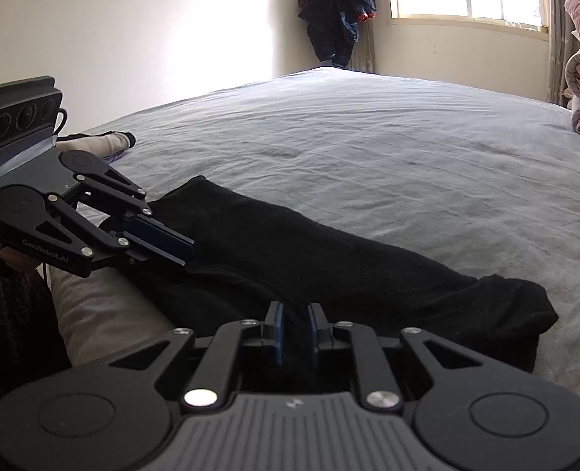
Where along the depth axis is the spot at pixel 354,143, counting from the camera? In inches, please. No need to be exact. 19 in.
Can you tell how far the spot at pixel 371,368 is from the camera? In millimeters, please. 70 mm.
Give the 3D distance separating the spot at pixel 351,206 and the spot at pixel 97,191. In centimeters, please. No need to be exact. 23 cm.
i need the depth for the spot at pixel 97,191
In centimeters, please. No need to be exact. 20 cm.
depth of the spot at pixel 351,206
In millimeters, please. 304 mm.
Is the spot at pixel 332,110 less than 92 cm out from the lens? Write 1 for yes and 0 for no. 1
